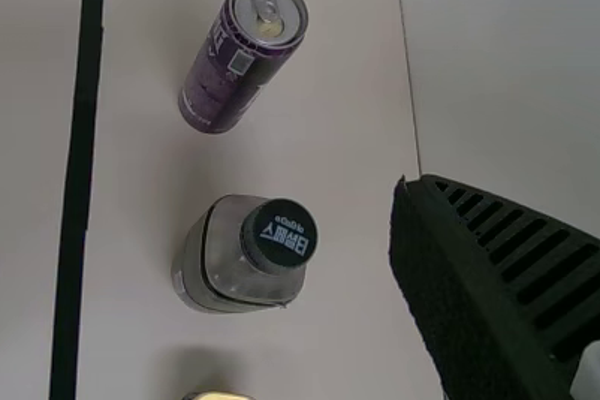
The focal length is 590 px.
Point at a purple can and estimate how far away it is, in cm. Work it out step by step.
Location: (259, 26)
Endpoints: (207, 38), (273, 72)
Size in the image = sqrt((273 - 207)**2 + (72 - 38)**2) = 74 px
Physical size ~ 5.2 cm
Distance from the camera = focal length * physical size / size in the image = 590 * 5.2 / 74 = 41.5 cm
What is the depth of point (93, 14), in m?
0.51
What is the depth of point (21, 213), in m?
0.44
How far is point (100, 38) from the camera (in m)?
0.51
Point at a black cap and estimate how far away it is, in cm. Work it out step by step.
Location: (280, 232)
Endpoints: (248, 257), (309, 216)
Size in the image = sqrt((309 - 248)**2 + (257 - 216)**2) = 73 px
Physical size ~ 4.1 cm
Distance from the camera = focal length * physical size / size in the image = 590 * 4.1 / 73 = 33.1 cm
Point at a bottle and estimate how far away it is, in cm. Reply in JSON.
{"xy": [247, 250], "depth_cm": 31.9}
